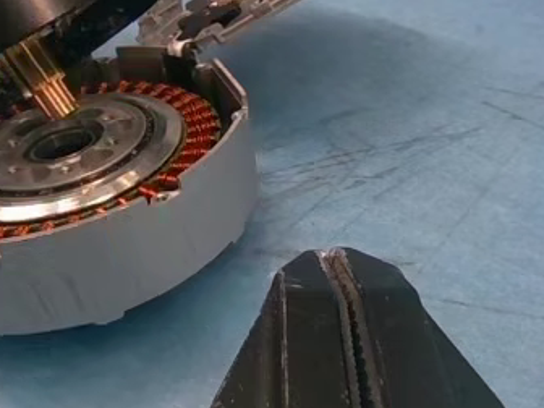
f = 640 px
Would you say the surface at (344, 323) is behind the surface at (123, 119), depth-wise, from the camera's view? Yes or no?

no

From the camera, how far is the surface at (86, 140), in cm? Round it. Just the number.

16

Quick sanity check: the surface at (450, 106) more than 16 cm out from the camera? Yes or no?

yes

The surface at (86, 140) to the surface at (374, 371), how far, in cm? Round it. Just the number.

11

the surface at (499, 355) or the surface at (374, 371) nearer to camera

surface at (374, 371)

